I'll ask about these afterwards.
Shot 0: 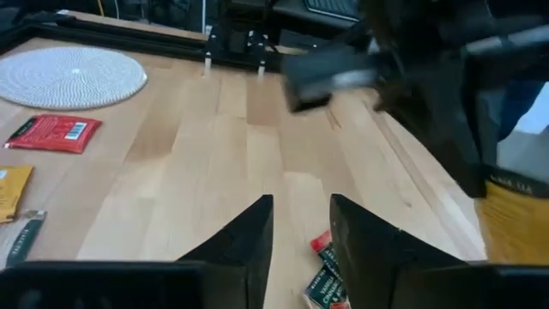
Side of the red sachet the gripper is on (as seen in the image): right
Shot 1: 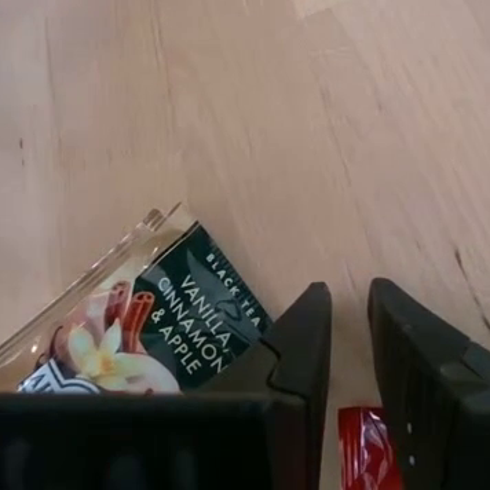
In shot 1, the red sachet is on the right.
